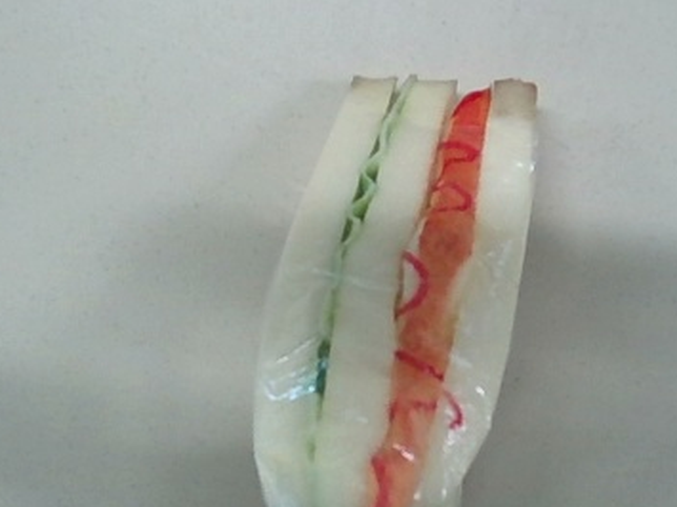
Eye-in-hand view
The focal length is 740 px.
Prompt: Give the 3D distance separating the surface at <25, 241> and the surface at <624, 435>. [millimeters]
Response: 185

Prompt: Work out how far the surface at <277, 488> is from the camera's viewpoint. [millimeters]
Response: 127

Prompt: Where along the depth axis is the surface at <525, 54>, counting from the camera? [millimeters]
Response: 196

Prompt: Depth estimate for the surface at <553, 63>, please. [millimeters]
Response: 196

